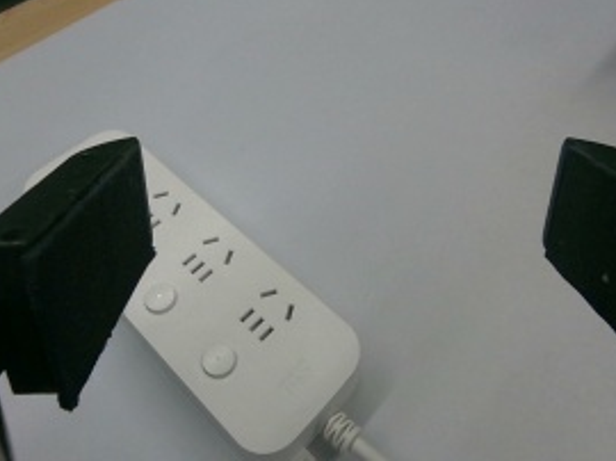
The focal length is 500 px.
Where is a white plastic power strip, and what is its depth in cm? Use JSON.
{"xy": [247, 336], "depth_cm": 21.9}
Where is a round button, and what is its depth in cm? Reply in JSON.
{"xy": [220, 354], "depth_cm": 21.3}
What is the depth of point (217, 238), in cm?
25.1
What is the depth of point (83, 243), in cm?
7.5
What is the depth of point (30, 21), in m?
0.451
